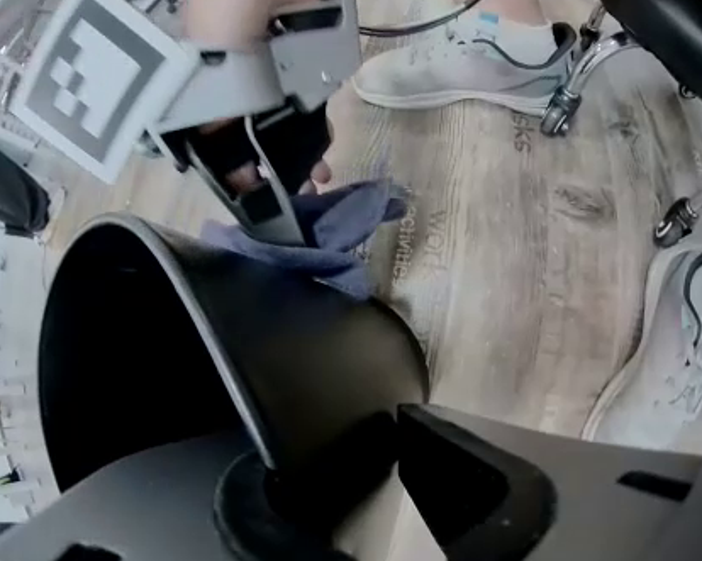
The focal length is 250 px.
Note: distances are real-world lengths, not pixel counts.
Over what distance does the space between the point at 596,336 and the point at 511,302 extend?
109 millimetres

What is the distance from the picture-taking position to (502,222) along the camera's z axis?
0.862 ft

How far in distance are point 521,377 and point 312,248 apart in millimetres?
249

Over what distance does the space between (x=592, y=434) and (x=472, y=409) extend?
14.7 centimetres

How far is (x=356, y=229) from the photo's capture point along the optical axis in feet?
0.614

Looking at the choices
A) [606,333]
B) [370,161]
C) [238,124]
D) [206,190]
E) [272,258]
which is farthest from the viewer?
[206,190]

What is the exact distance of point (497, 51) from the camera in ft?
0.652

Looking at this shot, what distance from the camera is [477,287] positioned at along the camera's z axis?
26.2cm

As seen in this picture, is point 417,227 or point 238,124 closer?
point 238,124

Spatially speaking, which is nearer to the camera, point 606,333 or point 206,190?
point 606,333

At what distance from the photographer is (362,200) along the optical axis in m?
0.184

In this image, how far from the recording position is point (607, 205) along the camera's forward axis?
8.60 inches

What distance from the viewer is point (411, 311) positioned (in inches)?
11.10

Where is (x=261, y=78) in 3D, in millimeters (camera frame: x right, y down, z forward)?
(-39, -85, 90)

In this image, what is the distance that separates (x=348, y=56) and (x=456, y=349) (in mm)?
273

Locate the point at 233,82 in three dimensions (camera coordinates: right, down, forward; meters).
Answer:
(-0.050, -0.080, 0.085)

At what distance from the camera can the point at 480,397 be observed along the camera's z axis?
0.242 metres

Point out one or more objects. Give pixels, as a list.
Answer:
- round black plastic trash bin (284, 339)
